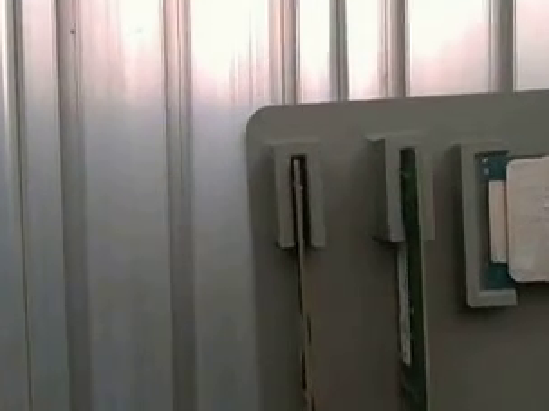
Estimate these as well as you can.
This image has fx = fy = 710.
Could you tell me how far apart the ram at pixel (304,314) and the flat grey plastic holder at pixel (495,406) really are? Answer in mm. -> 78 millimetres.
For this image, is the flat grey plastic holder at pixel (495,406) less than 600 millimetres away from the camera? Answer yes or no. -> Yes.
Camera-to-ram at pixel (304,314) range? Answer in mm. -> 254 millimetres.
